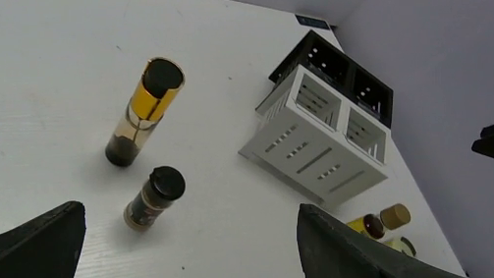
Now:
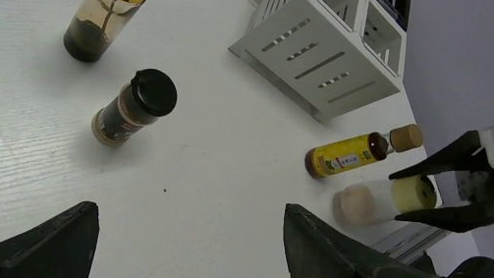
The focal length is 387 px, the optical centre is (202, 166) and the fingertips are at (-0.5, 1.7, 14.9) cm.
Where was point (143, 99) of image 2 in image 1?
[158, 188]
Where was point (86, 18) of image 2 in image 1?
[121, 134]
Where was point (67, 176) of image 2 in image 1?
[102, 253]
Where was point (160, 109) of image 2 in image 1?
[171, 194]
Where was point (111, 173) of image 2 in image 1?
[138, 252]
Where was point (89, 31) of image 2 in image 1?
[123, 143]
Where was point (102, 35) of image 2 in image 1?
[133, 146]
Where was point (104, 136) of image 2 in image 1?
[133, 221]
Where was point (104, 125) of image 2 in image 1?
[132, 212]
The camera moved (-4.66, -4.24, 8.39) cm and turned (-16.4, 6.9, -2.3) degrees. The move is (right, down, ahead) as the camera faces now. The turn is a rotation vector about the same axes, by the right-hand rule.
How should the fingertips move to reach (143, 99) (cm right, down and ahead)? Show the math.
Same point in image 1: (158, 188)
Lens distortion: small
Corrected for the turn = (158, 188) rotated by (16.4, -6.9, 2.3) degrees = (109, 72)
Disparity in x = 109 − 143 = -34 px
Pixels from centre = 109 − 202 = -93 px
Depth = (focal length × move right − pixels from centre × move ahead) ÷ disparity = (387 × (-4.66) − (-93) × 8.39) ÷ (-34) = (-1803.42 − (-780.27)) ÷ (-34) = -1023.15 ÷ (-34) = 30.1 cm
Right of the camera = (x − centre x) × depth ÷ focal length = (143 − 202) × 30.1 ÷ 387 = -4.6 cm
Down from the camera = (y − centre y) × depth ÷ focal length = (99 − 166) × 30.1 ÷ 387 = -5.2 cm
From the fingertips = (right, down, depth) − fingertips = (-4.6, -5.2, 30.1) − (-0.5, 1.7, 14.9) = (-4.1, -6.9, 15.2) cm
Between the fingers? no
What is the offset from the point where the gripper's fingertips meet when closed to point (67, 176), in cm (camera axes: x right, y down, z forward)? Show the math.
Same point in image 1: (102, 253)
Lens distortion: small
Corrected for the turn = (102, 253) rotated by (16.4, -6.9, 2.3) degrees = (52, 137)
Disparity in y = 137 − 176 = -39 px
Pixels from centre = 137 − 166 = -29 px
Depth = (focal length × move down − pixels from centre × move ahead) ÷ disparity = (387 × (-4.24) − (-29) × 8.39) ÷ (-39) = (-1640.88 − (-243.31)) ÷ (-39) = -1397.57 ÷ (-39) = 35.8 cm
Right of the camera = (x − centre x) × depth ÷ focal length = (67 − 202) × 35.8 ÷ 387 = -12.5 cm
Down from the camera = (y − centre y) × depth ÷ focal length = (176 − 166) × 35.8 ÷ 387 = 0.9 cm
From the fingertips = (right, down, depth) − fingertips = (-12.5, 0.9, 35.8) − (-0.5, 1.7, 14.9) = (-12.0, -0.8, 20.9) cm
Between the fingers? no
